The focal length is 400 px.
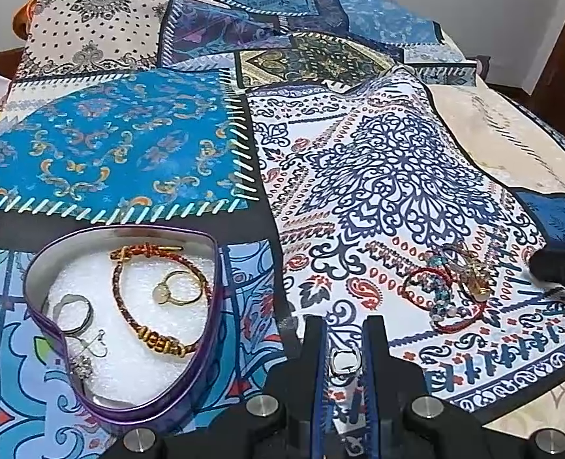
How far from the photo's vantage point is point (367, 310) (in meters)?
0.172

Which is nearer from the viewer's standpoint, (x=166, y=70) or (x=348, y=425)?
(x=348, y=425)

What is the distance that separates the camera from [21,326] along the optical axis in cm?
17.6

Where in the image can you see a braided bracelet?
[150,324]

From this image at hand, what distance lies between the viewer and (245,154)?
0.291 metres

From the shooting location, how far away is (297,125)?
1.050ft

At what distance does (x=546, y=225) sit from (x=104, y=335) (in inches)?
10.22

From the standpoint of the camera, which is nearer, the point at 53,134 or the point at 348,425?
the point at 348,425

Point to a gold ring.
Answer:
[179,290]

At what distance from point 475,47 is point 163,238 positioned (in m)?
2.020

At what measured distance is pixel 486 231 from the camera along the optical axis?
20.7 cm

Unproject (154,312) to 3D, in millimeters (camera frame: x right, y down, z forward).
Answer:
(-59, 37, 173)

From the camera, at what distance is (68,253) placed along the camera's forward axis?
186mm

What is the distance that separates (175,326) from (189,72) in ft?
1.145

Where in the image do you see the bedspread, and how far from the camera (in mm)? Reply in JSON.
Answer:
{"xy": [366, 173], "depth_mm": 228}

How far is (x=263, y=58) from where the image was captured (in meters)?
0.455

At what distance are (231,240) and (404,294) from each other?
10.9 cm

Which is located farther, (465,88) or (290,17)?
(290,17)

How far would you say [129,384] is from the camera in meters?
0.148

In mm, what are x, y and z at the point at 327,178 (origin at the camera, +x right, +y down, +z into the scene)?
(28, -32, 252)

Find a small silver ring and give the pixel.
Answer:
(344, 363)
